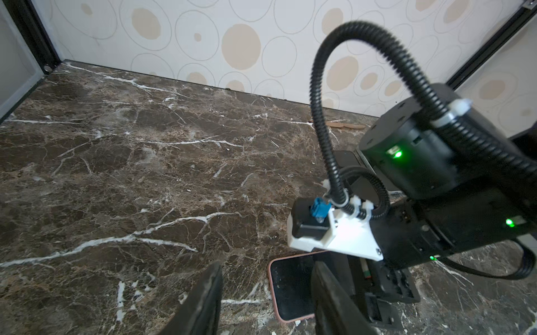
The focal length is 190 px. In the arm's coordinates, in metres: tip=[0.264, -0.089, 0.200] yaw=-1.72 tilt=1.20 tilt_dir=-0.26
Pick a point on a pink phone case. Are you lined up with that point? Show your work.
Pink phone case: at (293, 320)
Where the gripper would land, going straight down: (221, 317)
Error right in the image ≈ 0.095 m
Error up in the image ≈ -0.002 m
Image right, in the arm's axes = (cos(yaw), sin(yaw)) = (cos(-1.72), sin(-1.72)) = (-0.149, -0.989)
Image up, in the arm's axes = (-sin(yaw), cos(yaw)) = (0.989, -0.149)
Move = error right * image right + error up * image up = 0.095 * (-0.149, -0.989) + (-0.002) * (0.989, -0.149) = (-0.016, -0.094) m
Goal = tip + move = (0.264, -0.089) + (-0.016, -0.094) = (0.248, -0.183) m
Length of the move = sqrt((-0.016)^2 + (-0.094)^2) = 0.095 m
Lined up (within 0.02 m)? 0.095 >= 0.02, so no
